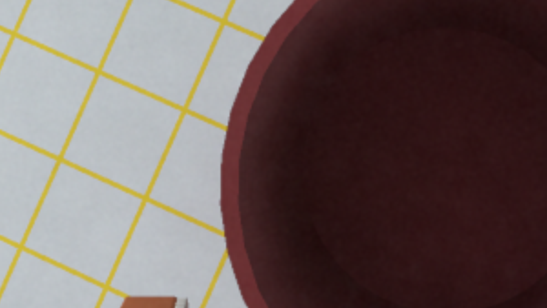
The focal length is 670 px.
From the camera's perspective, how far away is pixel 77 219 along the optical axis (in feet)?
0.705

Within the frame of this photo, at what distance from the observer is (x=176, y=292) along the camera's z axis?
0.210 metres

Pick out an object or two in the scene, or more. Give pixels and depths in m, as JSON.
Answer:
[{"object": "mug", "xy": [503, 188], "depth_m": 0.190}]

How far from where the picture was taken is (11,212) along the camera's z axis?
218mm

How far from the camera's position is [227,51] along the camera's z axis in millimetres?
207
